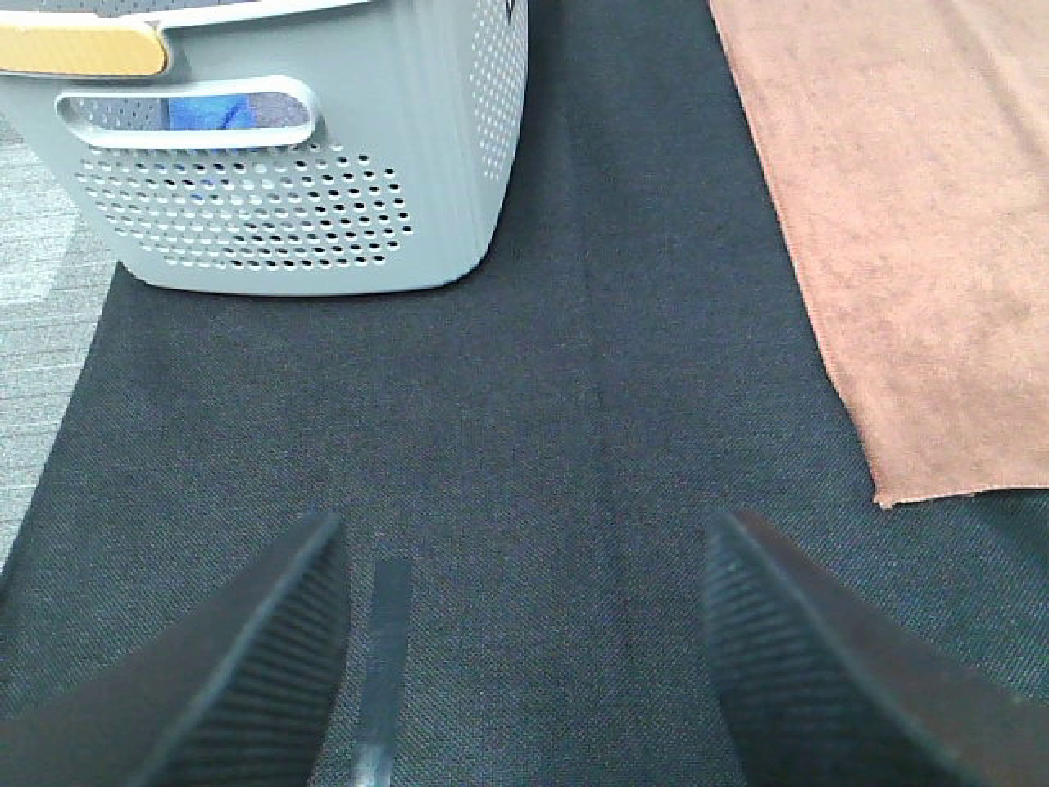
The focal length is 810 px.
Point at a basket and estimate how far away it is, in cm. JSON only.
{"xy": [310, 164], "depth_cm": 37.9}
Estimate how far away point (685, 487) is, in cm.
37.4
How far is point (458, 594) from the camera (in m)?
0.353
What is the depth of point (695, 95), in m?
0.543
